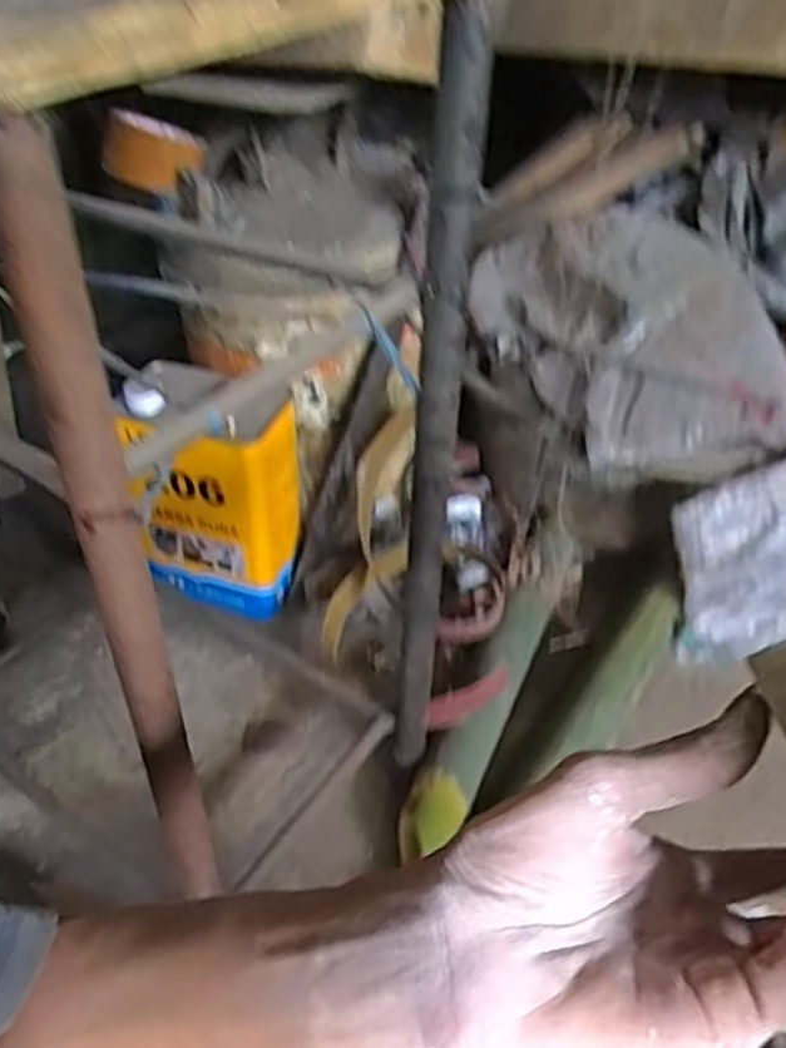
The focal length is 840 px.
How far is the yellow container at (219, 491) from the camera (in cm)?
87.6
